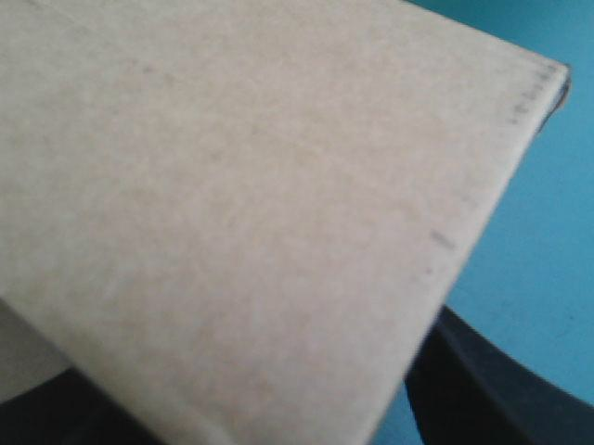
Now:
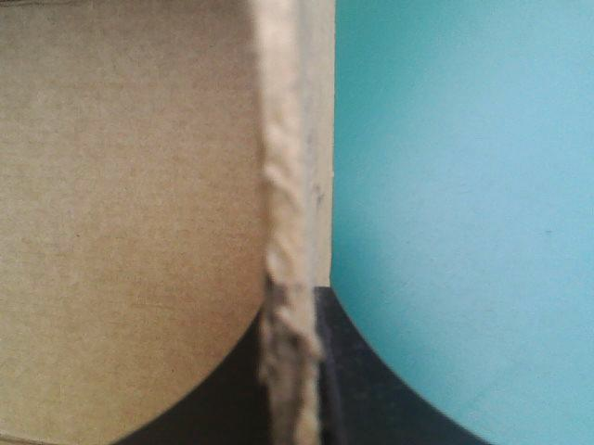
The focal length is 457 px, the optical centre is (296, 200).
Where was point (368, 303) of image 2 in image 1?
[550, 329]
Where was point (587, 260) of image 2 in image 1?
out of view
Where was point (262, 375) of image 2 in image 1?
on the gripper
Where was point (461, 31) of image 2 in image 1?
out of view
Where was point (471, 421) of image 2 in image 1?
out of view
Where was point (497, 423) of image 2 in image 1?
out of view
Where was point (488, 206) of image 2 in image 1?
out of view
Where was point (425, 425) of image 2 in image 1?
on the gripper
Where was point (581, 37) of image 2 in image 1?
out of view
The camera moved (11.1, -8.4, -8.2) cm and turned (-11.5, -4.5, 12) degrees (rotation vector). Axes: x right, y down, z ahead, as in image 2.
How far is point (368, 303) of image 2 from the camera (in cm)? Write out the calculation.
Same point in image 1: (550, 329)
Lens distortion: small
With the camera's turn undone = (550, 329) rotated by (11.5, 4.5, -12) degrees = (605, 179)
Disparity in x = 605 - 368 = 237 px
Pixels from centre = 605 - 296 = 309 px
Depth = (focal length * move right - pixels from centre * move ahead) / disparity = (457 * 11.1 - 309 * (-8.2)) / 237 = (5072.7 - (-2533.8)) / 237 = 7606.5 / 237 = 32.1 cm
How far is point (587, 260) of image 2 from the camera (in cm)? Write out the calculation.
Same point in image 1: out of view, so can't triangulate
Estimated depth ≈ 30.4 cm
